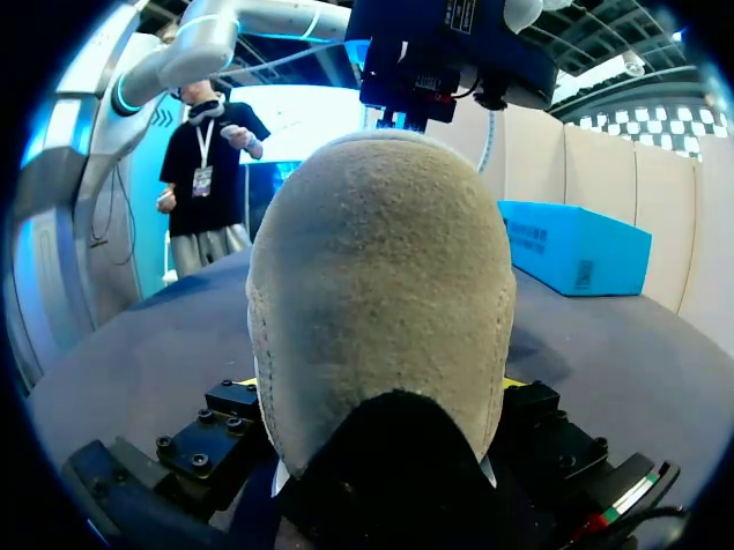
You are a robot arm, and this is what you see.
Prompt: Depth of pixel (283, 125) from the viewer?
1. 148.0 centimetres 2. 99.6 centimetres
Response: 1.

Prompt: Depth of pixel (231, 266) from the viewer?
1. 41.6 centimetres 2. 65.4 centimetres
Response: 1.

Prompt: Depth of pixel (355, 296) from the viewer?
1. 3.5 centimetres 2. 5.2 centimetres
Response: 2.

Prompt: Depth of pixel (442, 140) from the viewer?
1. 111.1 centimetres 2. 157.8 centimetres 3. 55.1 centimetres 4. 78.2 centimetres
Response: 2.

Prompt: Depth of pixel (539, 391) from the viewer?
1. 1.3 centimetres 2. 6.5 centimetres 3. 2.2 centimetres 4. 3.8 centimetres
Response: 2.

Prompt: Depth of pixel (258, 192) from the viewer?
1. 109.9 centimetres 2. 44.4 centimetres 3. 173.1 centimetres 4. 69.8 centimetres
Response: 3.

